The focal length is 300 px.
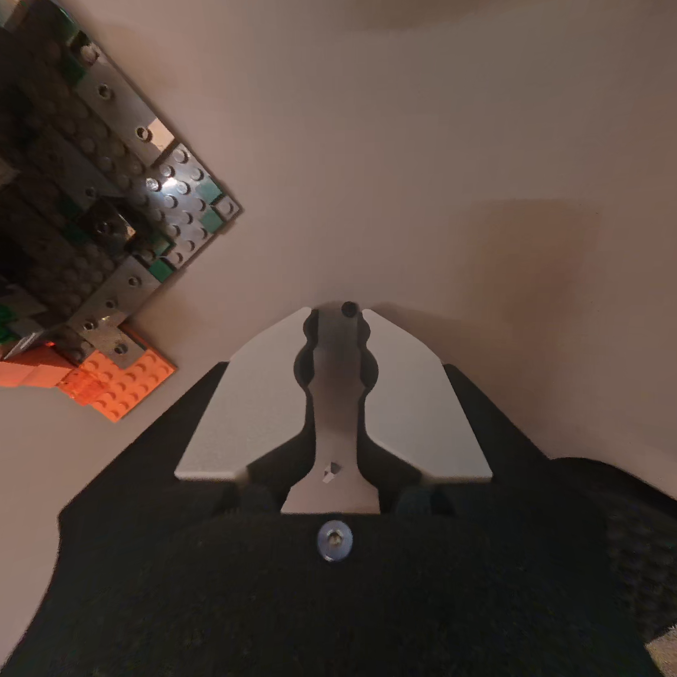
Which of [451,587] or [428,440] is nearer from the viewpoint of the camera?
[451,587]

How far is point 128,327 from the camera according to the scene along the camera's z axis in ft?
0.483

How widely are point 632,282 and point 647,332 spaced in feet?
0.102

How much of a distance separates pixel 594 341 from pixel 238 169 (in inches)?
7.50

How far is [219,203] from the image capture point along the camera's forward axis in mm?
124

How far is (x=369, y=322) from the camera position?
0.115 metres

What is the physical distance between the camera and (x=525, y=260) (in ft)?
0.456

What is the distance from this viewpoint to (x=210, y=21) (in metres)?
0.106

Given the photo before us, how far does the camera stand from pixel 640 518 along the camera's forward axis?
174mm

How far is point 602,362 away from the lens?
159 mm

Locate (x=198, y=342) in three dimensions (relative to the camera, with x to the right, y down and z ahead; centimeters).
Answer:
(-7.0, 0.2, 15.1)

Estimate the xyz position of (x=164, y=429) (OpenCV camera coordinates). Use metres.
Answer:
(-0.042, 0.022, 0.072)

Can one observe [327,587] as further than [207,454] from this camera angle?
No

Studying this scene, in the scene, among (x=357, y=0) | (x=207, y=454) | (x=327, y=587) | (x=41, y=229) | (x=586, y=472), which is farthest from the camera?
(x=586, y=472)

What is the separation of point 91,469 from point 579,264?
28.5cm

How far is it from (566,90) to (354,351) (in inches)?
5.41

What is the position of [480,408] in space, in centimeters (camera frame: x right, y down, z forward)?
(3.8, 1.9, 7.9)

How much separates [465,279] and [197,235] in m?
0.123

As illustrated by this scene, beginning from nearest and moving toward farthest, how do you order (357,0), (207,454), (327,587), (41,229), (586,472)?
1. (327,587)
2. (207,454)
3. (357,0)
4. (41,229)
5. (586,472)

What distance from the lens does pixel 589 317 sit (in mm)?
149

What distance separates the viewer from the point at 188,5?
0.104 meters

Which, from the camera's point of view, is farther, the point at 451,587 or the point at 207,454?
the point at 207,454

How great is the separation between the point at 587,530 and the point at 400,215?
0.207 meters
